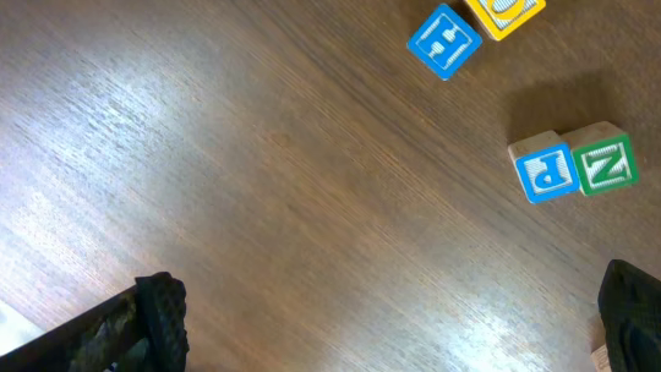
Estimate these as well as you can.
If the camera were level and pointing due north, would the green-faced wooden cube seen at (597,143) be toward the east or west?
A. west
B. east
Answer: B
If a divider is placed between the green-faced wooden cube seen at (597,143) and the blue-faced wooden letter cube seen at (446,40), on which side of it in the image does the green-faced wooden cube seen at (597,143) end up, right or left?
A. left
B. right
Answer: B
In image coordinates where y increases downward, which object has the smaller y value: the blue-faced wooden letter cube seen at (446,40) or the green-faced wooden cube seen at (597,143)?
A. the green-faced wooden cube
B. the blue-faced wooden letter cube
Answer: B
